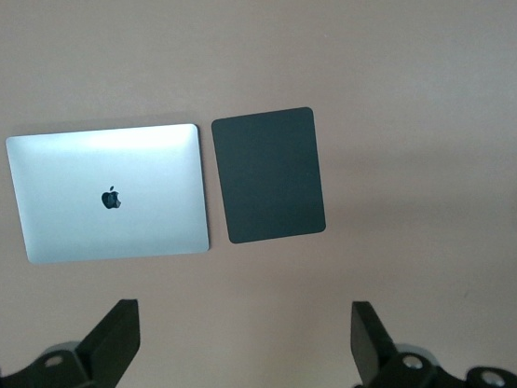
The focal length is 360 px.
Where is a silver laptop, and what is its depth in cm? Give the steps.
Pixel: (110, 193)
Endpoints: (17, 200), (203, 187)
Apparent size = √((203 - 17)² + (200 - 187)²) = 186 px
Actual size ≈ 30.5 cm
Depth = focal length × actual size / apparent size = 360 × 30.5 / 186 = 59.0 cm
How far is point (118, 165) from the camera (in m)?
0.58
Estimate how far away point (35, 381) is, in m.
0.10
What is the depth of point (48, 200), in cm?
58.4
